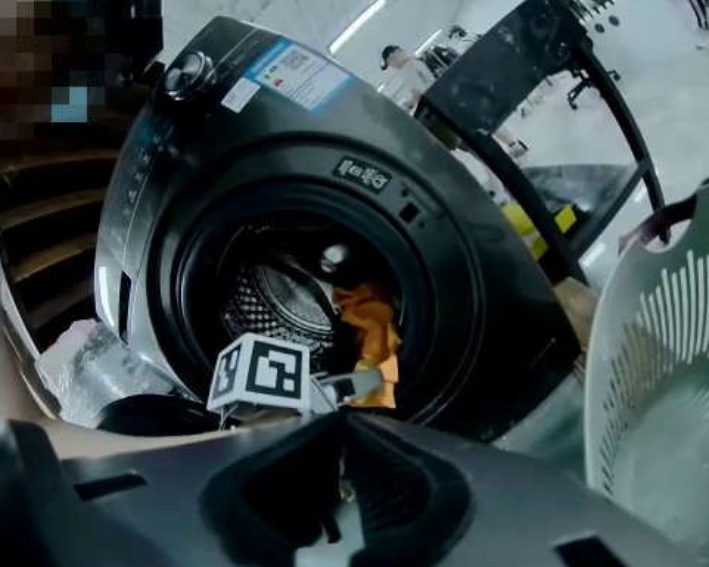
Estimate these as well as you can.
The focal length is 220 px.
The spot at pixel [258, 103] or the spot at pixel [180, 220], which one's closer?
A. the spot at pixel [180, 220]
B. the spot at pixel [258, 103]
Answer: B. the spot at pixel [258, 103]
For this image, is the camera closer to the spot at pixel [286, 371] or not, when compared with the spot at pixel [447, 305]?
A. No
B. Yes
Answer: B. Yes
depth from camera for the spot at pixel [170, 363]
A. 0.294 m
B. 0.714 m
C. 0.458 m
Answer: A. 0.294 m
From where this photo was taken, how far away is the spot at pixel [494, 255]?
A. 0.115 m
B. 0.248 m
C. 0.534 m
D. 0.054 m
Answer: B. 0.248 m
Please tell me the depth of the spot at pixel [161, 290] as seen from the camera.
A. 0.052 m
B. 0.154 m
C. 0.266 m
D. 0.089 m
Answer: C. 0.266 m
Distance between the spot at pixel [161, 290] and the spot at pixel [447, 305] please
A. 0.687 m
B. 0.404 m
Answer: B. 0.404 m
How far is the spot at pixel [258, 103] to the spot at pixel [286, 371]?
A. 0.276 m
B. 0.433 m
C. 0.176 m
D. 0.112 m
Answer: A. 0.276 m
